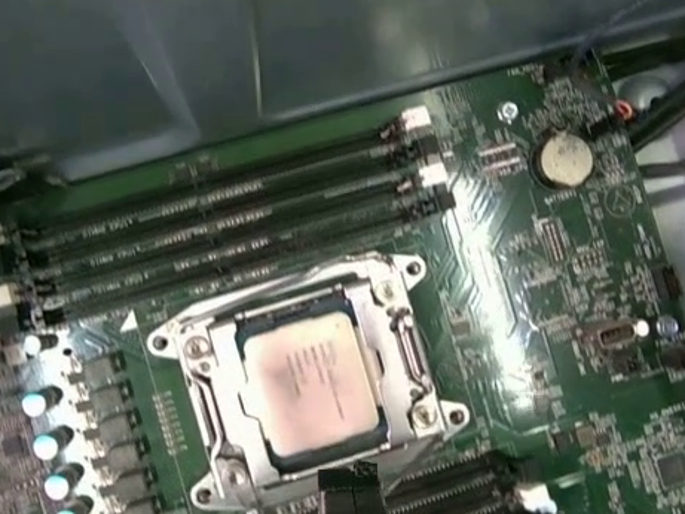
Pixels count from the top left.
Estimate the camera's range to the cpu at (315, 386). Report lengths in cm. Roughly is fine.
20

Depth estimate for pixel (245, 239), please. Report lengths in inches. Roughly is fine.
8

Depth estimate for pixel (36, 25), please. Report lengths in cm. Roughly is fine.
11

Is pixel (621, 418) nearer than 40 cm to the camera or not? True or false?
true

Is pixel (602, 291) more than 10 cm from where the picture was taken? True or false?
true

